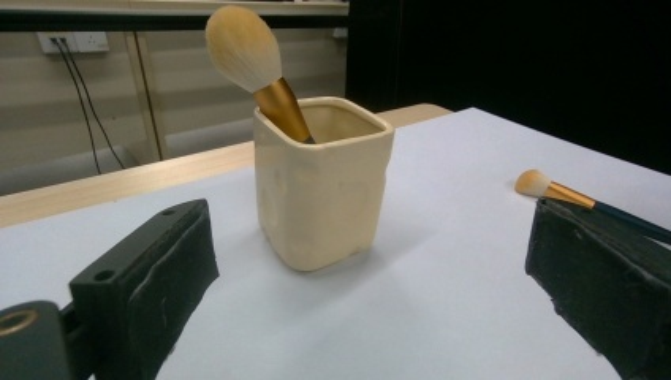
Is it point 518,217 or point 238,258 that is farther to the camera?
point 518,217

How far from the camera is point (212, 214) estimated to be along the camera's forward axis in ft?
1.03

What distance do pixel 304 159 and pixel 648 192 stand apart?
18.26 inches

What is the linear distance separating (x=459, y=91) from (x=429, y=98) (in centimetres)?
15.2

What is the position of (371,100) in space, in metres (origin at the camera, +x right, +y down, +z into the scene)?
(0.154, -0.395, 1.512)

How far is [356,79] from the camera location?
4.680 feet

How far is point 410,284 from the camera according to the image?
262 millimetres

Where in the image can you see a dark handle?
(627, 217)

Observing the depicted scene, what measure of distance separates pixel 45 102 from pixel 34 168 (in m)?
0.29

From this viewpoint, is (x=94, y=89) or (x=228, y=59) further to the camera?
(x=94, y=89)

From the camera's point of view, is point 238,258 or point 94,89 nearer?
point 238,258

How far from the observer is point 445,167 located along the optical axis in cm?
43.6

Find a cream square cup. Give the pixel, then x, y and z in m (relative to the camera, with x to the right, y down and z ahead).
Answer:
(320, 184), at (-0.010, -0.004, 0.215)

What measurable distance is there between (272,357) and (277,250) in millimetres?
81

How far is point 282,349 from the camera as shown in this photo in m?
0.21

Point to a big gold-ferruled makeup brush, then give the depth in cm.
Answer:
[252,65], 21.1 cm

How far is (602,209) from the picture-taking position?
1.162 feet

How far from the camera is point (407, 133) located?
51.7 centimetres

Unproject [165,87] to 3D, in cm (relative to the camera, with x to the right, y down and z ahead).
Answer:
(-65.6, -39.3, 131.2)

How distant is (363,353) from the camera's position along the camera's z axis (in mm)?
211
